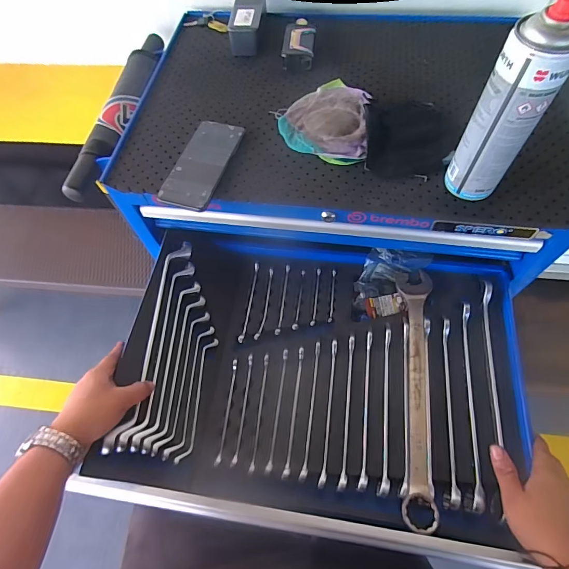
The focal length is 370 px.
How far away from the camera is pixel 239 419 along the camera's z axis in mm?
529

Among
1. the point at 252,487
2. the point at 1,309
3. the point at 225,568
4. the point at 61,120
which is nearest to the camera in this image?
the point at 225,568

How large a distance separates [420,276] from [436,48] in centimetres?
39.0

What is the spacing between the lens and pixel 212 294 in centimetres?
60.7

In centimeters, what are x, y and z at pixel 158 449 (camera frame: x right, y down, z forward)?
(-16.8, 22.0, 48.9)

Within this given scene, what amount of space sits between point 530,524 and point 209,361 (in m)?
0.441

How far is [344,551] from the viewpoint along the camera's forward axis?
1.419ft

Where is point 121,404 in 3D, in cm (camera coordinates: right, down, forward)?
(-20.4, 15.0, 45.9)

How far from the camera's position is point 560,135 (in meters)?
0.522

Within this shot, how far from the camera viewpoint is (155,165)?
0.548 meters

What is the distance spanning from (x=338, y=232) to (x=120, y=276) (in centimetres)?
133.3

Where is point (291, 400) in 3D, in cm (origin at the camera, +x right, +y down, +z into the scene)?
(1.0, 17.0, 53.6)

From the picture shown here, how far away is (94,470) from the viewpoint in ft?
1.477

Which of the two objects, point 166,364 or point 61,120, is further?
point 61,120

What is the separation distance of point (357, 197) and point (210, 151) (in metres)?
0.227

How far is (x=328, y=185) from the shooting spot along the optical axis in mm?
511

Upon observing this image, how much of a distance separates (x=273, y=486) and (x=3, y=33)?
4.802ft

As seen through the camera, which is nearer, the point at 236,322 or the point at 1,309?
the point at 236,322

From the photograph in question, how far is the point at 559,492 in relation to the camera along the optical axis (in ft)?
1.402

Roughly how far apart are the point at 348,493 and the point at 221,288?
0.355 meters

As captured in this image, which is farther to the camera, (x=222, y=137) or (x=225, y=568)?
(x=222, y=137)

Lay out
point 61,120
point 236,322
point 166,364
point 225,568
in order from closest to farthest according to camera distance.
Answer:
point 225,568 → point 166,364 → point 236,322 → point 61,120

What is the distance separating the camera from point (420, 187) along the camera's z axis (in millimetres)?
502
